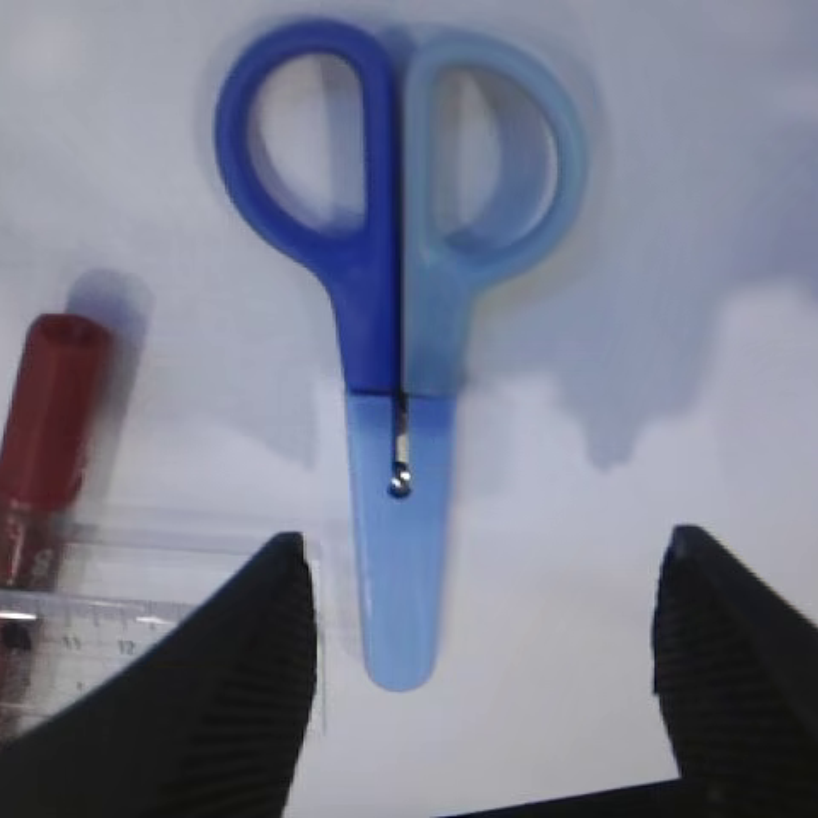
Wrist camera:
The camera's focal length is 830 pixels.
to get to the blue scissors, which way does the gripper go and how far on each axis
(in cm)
1.1 left, 3.2 up, 2.5 forward

